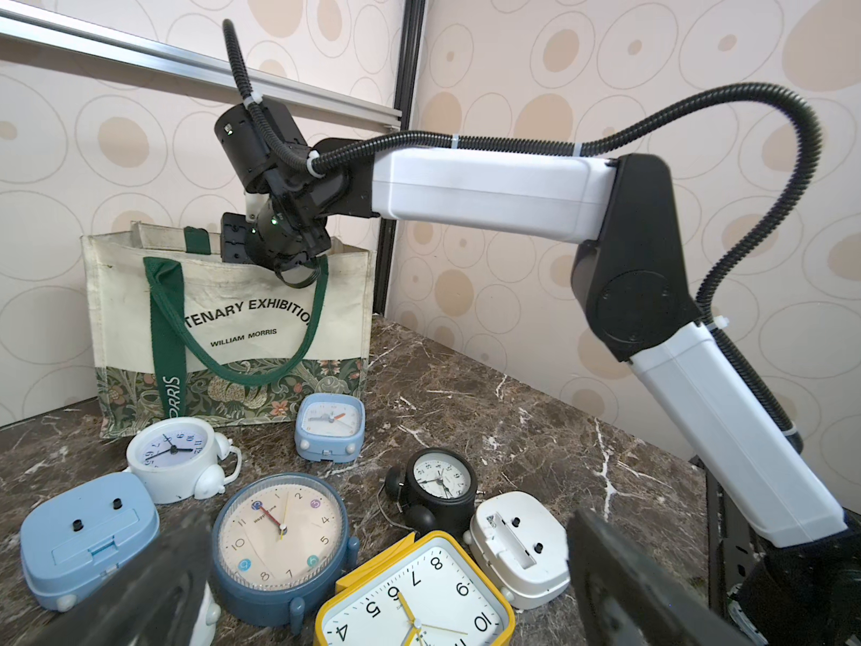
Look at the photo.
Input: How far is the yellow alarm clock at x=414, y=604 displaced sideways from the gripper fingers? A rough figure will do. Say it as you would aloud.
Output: right: two centimetres
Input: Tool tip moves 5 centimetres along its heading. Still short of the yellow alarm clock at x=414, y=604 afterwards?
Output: yes
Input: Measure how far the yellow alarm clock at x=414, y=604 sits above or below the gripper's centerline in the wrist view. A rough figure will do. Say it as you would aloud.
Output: down: twenty-five centimetres
